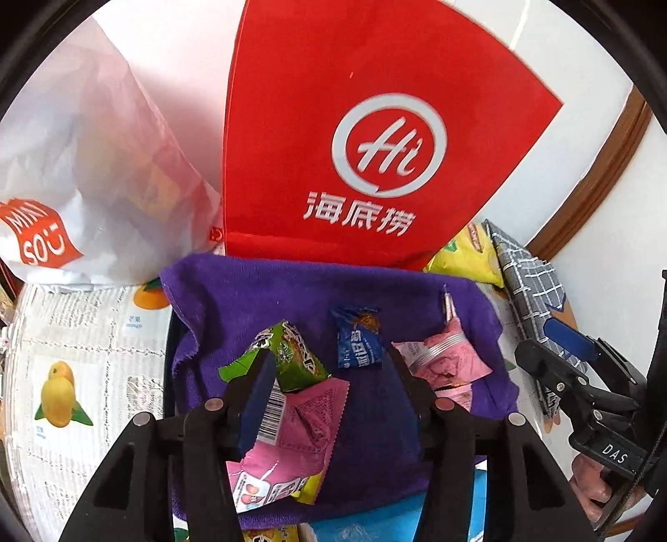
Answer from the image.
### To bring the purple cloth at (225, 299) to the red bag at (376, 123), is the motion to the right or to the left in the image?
Right

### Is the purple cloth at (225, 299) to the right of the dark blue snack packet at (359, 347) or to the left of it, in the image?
Left

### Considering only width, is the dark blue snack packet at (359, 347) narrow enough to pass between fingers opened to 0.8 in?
No

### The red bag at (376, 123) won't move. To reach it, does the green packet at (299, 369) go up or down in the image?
Up

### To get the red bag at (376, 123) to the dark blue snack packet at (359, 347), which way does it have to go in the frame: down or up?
Down

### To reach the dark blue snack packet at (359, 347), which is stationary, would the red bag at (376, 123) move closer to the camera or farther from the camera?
Farther

